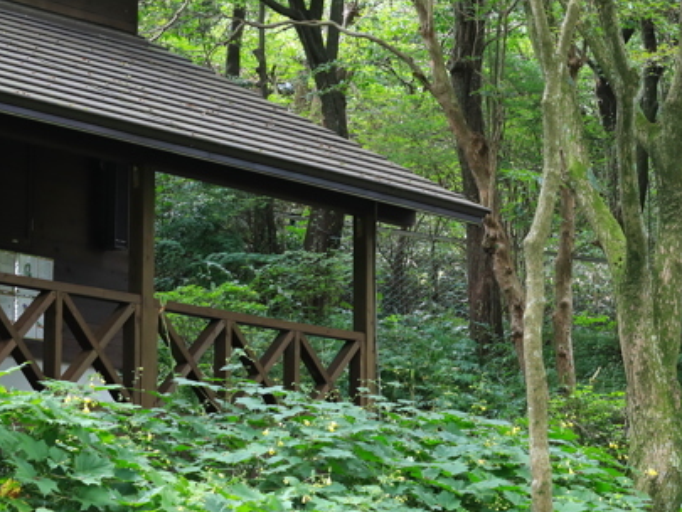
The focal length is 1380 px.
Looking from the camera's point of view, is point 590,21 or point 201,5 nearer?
point 590,21

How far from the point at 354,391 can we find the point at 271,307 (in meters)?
8.35

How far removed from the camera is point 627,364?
420 inches

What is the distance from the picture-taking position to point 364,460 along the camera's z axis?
9.02 m

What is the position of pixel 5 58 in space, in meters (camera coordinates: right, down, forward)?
(-2.63, -1.58, 11.41)

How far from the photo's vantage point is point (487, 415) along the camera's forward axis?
16.5 m

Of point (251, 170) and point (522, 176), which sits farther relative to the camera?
point (522, 176)

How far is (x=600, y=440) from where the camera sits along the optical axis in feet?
46.0

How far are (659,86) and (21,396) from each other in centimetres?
1409

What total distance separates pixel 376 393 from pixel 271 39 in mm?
14551

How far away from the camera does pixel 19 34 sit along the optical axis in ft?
40.9

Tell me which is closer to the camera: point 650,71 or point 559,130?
point 559,130

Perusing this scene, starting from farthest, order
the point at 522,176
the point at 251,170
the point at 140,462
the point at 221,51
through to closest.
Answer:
the point at 221,51
the point at 522,176
the point at 251,170
the point at 140,462

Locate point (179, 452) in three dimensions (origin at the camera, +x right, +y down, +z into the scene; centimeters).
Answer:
(-100, 123, 893)

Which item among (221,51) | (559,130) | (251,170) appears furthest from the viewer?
(221,51)

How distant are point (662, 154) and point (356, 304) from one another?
12.4 ft

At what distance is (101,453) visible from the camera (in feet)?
24.8

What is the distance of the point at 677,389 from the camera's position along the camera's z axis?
10581 mm

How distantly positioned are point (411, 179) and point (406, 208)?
0.33m

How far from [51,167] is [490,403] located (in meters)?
6.25

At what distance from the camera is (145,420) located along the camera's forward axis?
29.5 feet

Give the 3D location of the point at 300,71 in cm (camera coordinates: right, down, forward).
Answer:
(-69, -323, 2439)

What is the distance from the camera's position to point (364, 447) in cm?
908
